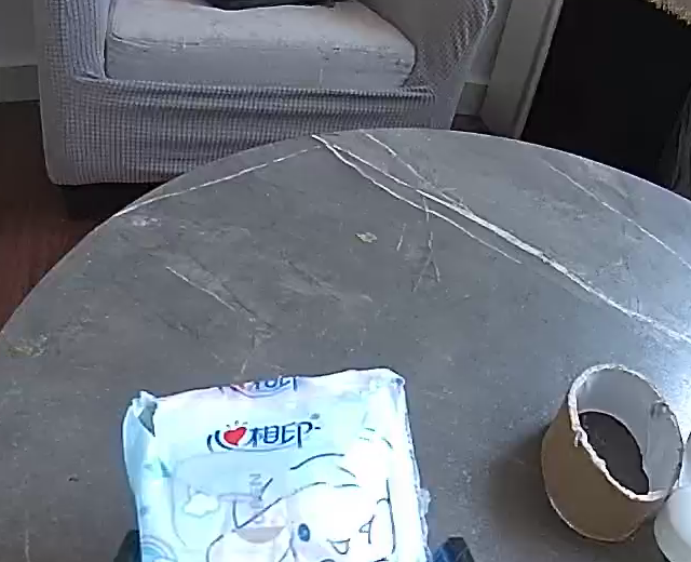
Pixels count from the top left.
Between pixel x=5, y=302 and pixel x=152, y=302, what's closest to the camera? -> Pixel x=152, y=302.
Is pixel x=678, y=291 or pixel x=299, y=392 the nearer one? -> Pixel x=299, y=392.
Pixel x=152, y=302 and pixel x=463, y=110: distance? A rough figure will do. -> Around 65in.
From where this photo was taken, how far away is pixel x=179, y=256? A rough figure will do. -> Around 9in.
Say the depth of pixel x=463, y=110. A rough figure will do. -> Around 69in.
